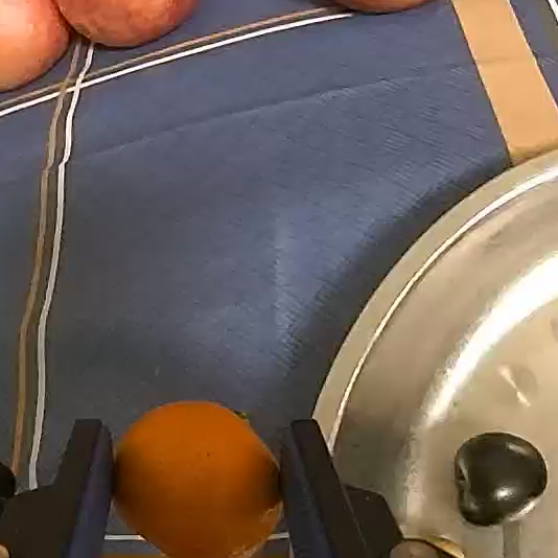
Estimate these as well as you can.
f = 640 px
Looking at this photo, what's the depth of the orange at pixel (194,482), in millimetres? I'd say 115 millimetres.
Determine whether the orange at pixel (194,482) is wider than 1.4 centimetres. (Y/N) Y
